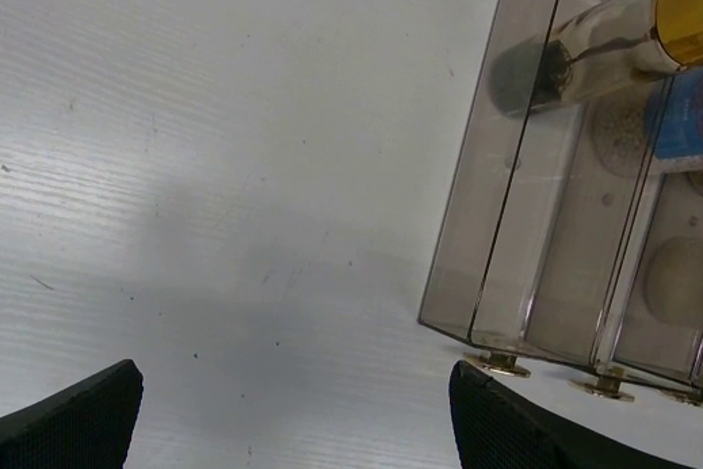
- Which way should the end effector shift to line up with the beige yellow-lidded bottle at <667, 26>, left or right? Tell me briefly.
- Right, I think.
- Along the viewing direction, how far away is the beige yellow-lidded bottle at <667, 26>? Roughly is fine. Tell me briefly.
- Maybe 0.21 meters.
